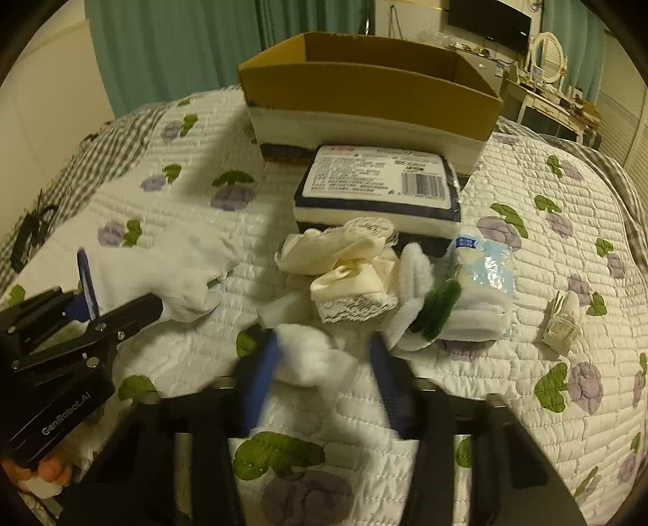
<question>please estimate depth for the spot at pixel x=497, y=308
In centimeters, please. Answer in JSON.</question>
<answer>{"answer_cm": 11.4}</answer>
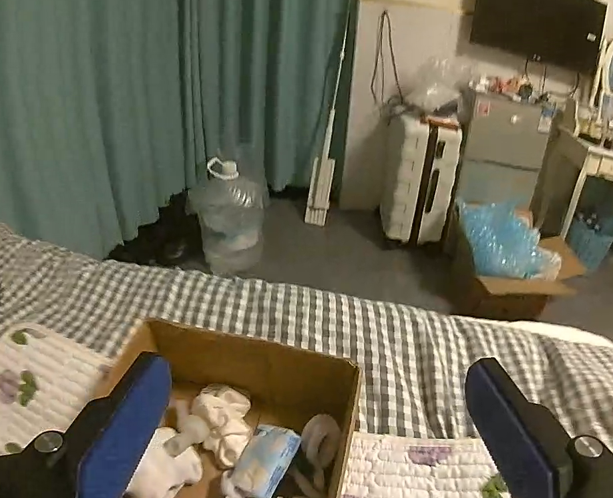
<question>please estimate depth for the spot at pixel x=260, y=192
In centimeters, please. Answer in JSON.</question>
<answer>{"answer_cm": 172.2}</answer>
